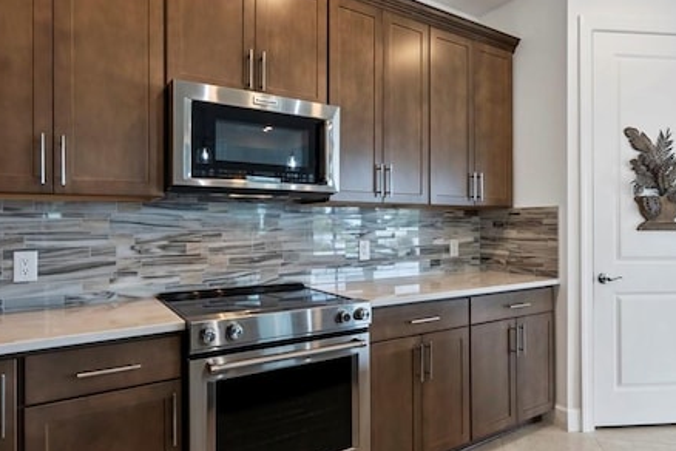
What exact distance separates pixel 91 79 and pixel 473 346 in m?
2.20

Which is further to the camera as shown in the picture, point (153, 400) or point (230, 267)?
point (230, 267)

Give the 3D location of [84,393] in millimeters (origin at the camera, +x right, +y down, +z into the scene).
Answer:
(-816, 538, 1556)

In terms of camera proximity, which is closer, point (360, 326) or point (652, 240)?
point (360, 326)

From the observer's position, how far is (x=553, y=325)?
2.98 meters

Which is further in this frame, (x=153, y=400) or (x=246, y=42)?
(x=246, y=42)

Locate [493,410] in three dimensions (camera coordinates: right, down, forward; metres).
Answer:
(0.87, 1.03, 2.66)

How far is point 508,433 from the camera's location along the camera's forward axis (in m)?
2.86

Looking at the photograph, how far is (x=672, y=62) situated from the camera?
9.52ft

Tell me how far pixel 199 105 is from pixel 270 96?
0.32 m

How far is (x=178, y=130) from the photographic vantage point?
6.37 ft

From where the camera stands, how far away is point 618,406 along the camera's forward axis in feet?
9.44

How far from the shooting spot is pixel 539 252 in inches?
121

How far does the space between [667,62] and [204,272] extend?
3.05m

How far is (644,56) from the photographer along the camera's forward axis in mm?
2895

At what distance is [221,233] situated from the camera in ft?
8.18

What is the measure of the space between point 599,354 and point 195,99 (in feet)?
8.90

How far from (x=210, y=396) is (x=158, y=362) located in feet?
0.74

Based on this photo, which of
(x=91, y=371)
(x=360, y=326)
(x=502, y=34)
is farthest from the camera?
(x=502, y=34)

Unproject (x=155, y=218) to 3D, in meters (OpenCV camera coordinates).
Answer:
(-0.88, -0.03, 2.30)

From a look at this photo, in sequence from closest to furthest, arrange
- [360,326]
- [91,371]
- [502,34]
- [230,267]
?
1. [91,371]
2. [360,326]
3. [230,267]
4. [502,34]

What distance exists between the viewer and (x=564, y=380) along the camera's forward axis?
115 inches

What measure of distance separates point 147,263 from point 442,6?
224 cm
